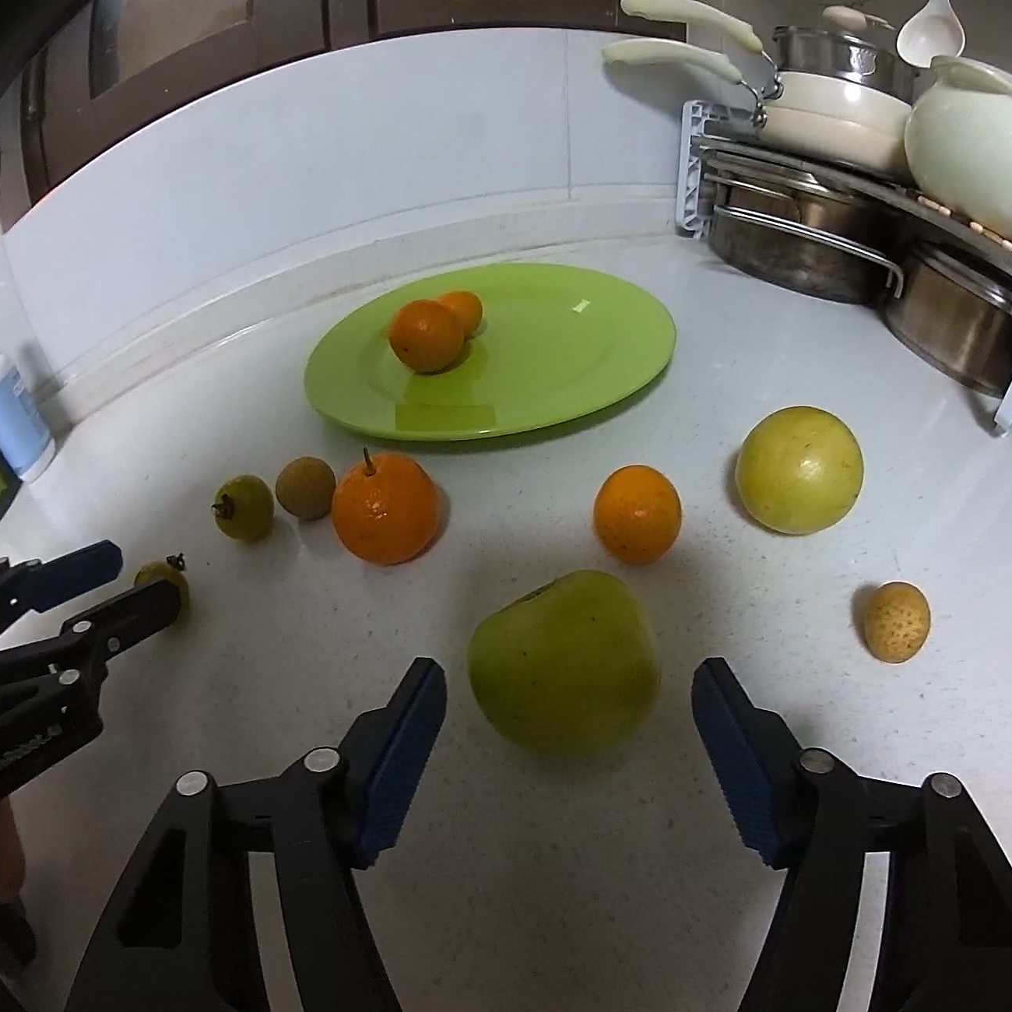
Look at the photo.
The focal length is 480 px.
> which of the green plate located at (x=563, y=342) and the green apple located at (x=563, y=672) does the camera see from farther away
green plate
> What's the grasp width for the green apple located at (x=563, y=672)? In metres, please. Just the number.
0.045
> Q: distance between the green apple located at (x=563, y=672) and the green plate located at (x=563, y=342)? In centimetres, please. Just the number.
22.2
